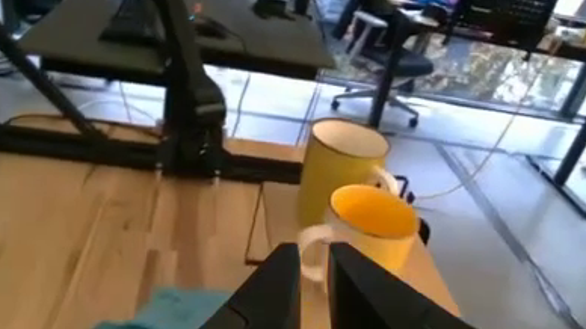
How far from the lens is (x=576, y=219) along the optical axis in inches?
122.62

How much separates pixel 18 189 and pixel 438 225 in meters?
2.33

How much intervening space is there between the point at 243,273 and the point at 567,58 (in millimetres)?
2545

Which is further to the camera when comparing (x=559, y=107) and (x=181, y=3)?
(x=559, y=107)

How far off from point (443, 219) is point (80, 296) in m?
2.44

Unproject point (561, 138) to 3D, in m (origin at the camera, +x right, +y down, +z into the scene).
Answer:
(2.303, -0.225, 4.319)

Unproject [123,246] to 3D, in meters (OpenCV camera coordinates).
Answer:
(-0.251, 0.122, 0.710)

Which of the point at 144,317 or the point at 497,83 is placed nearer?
the point at 144,317

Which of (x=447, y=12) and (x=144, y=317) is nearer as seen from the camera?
(x=144, y=317)

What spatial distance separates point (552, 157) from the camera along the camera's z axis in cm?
390.1

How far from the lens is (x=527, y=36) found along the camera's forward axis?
249.2 cm

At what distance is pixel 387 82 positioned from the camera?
10.326 ft

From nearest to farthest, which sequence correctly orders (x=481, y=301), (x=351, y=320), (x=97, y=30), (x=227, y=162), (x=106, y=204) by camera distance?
(x=351, y=320) < (x=106, y=204) < (x=227, y=162) < (x=97, y=30) < (x=481, y=301)

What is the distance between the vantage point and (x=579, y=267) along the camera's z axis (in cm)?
263.1

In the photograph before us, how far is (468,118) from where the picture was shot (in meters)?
4.36

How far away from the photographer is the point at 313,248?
46.7cm

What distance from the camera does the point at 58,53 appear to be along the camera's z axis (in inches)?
45.64

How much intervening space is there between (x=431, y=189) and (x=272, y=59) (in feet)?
6.84

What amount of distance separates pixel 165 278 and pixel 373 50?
10.619ft

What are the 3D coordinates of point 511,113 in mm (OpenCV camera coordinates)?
(1968, -455, 4536)

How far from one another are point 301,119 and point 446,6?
46.95 inches

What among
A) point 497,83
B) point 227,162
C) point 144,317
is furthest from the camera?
point 497,83

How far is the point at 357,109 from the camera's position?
12.400 feet
